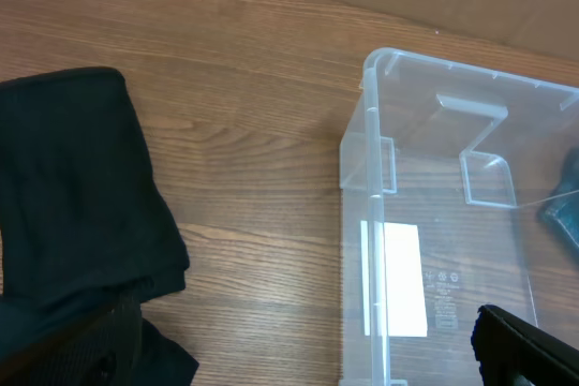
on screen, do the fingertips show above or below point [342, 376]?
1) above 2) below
1) above
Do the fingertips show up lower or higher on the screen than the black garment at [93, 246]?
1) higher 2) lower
2) lower
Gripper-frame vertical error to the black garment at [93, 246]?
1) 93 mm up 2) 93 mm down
2) 93 mm down
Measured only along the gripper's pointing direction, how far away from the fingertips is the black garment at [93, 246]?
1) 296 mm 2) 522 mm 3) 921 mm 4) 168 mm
4) 168 mm
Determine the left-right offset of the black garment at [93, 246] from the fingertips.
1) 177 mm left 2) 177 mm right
1) 177 mm left
